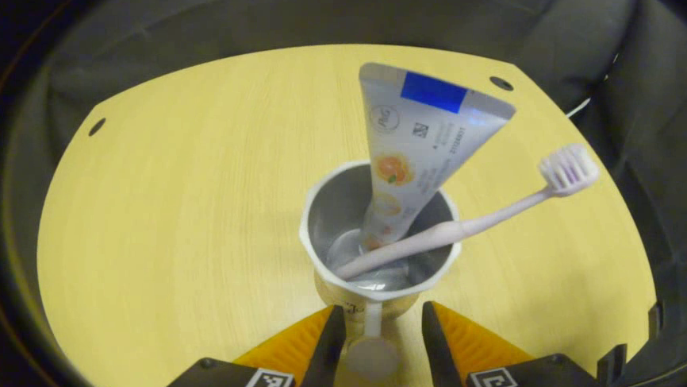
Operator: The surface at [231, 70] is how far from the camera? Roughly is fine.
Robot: about 42 cm
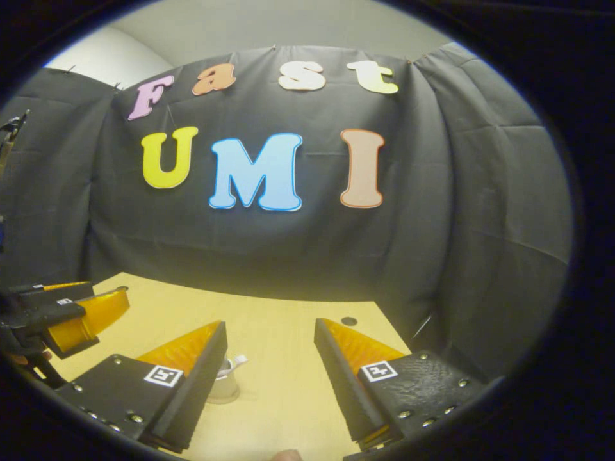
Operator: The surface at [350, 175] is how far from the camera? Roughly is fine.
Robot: about 63 cm
